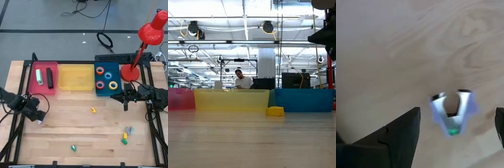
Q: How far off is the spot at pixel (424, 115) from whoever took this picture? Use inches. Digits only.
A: 6.5
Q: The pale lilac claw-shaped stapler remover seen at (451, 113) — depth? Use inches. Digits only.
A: 6.2
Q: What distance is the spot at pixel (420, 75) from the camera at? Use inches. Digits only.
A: 6.1
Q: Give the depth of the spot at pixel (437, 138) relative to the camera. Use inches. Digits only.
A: 6.8
